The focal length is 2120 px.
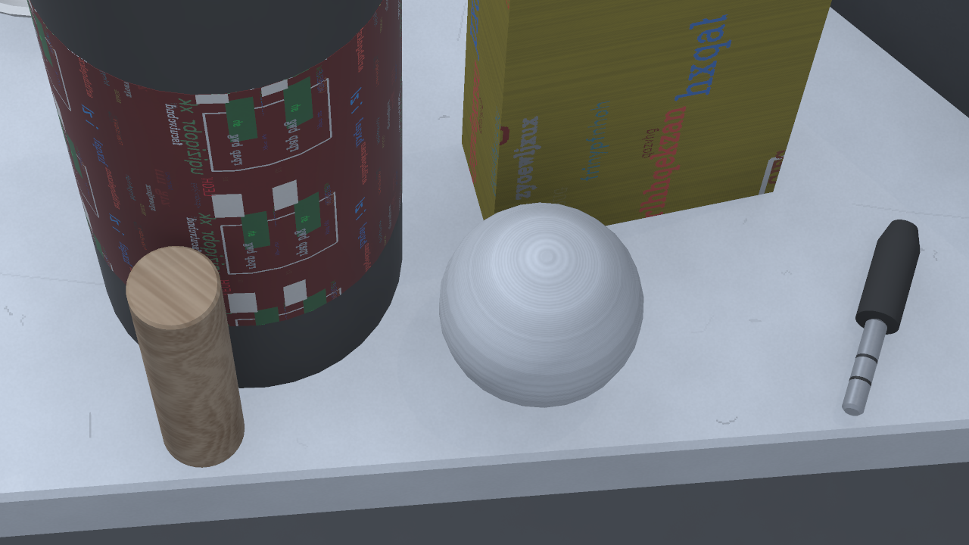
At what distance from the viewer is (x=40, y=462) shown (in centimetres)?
59.2

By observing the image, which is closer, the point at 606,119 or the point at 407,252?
the point at 606,119

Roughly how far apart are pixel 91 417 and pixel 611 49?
0.182 m

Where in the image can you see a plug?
(882,305)

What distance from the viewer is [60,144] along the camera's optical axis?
25.21 inches

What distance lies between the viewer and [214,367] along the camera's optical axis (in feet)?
1.780

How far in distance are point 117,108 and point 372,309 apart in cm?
14.0

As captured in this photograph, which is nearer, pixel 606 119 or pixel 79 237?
pixel 606 119

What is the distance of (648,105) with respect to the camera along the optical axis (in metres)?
0.576

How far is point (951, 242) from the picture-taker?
635 mm

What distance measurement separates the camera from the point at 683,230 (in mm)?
634

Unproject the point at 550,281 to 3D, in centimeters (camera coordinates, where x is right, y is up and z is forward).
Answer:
(1.8, -0.2, 56.1)

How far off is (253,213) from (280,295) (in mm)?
46

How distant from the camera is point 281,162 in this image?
500 mm

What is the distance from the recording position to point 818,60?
66.4 cm

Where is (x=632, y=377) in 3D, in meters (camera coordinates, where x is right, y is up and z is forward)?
(0.043, -0.030, 0.610)

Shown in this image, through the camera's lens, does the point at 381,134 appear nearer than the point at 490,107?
Yes
